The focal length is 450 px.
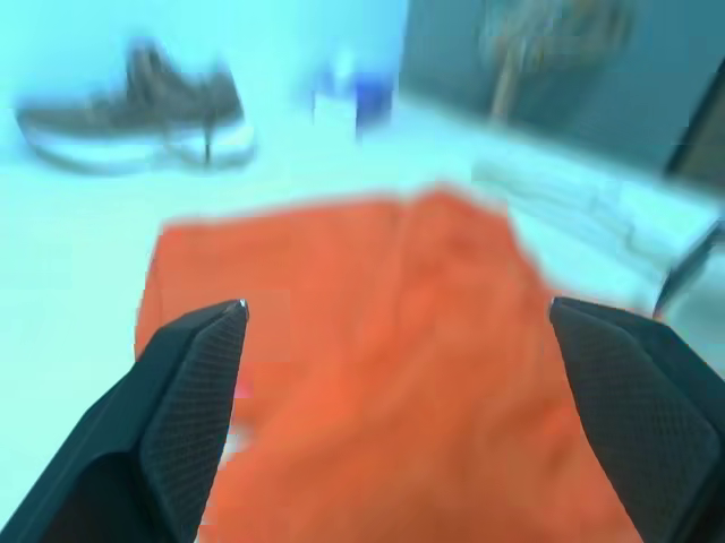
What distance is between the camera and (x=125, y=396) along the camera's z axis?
64mm

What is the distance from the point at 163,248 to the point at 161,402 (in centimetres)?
35.9

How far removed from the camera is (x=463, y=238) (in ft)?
1.34

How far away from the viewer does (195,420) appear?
74mm

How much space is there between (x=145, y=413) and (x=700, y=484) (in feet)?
0.25

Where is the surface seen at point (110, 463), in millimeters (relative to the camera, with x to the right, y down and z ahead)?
(-32, 24, 57)

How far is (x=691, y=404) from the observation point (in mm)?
61

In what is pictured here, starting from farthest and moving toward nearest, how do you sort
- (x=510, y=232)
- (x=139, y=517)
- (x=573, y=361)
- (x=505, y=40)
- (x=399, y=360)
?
(x=505, y=40)
(x=510, y=232)
(x=399, y=360)
(x=573, y=361)
(x=139, y=517)

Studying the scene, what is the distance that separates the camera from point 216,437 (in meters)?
0.08

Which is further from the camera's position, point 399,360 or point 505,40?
point 505,40

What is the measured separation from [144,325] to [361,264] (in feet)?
0.57

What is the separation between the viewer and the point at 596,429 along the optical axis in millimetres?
86

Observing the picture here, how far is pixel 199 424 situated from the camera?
75mm

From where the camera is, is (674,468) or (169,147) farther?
(169,147)

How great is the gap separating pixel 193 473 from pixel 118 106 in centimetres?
58.3

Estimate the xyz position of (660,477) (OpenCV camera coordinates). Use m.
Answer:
(0.045, 0.031, 0.067)

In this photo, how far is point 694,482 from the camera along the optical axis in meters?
0.06

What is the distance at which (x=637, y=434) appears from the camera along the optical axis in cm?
7.3

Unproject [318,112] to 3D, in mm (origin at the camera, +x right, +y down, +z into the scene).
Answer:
(-76, -285, 779)

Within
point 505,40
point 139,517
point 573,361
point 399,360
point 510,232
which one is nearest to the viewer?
point 139,517

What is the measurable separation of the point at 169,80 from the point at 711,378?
0.64 m

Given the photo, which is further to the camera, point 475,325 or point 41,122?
point 41,122

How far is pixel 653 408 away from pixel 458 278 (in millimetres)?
307
